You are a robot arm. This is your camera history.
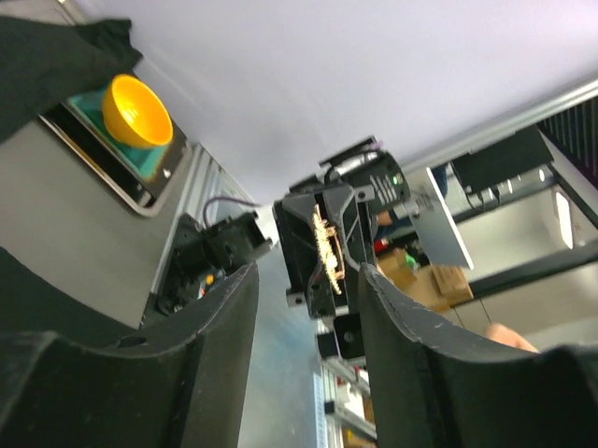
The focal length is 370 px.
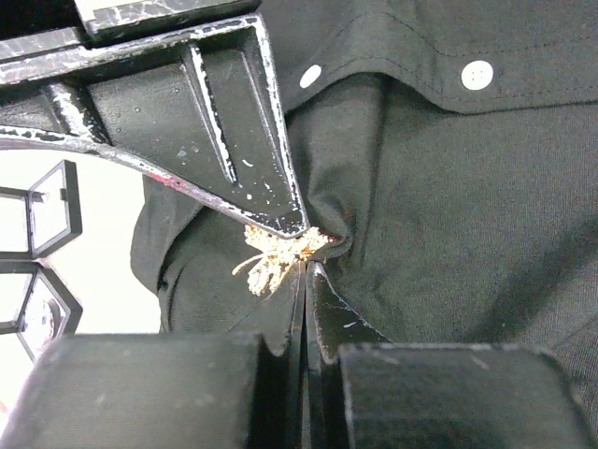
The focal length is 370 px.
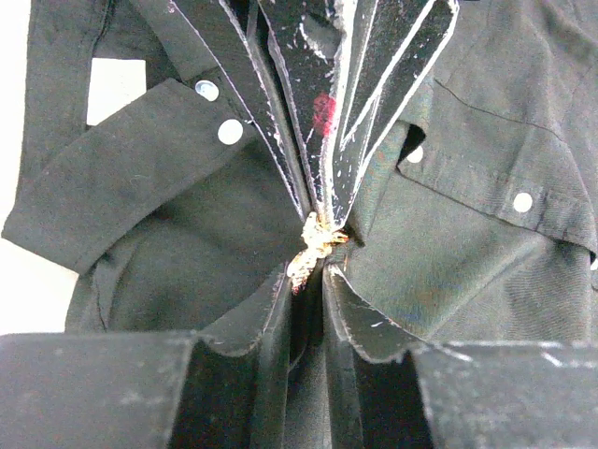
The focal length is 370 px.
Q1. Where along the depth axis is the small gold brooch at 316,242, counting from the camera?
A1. Roughly 13.2 cm.

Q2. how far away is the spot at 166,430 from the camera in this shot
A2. Roughly 3.1 cm.

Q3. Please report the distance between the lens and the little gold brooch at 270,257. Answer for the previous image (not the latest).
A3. Roughly 14.6 cm.

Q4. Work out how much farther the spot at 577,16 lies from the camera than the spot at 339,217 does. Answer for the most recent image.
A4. Roughly 13.0 cm.

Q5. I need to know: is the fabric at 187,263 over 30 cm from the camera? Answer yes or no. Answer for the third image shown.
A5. No.

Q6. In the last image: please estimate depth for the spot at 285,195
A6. Roughly 19.1 cm.

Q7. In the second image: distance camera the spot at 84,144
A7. Roughly 9.9 cm.

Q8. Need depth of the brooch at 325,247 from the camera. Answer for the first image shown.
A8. Roughly 20.0 cm.

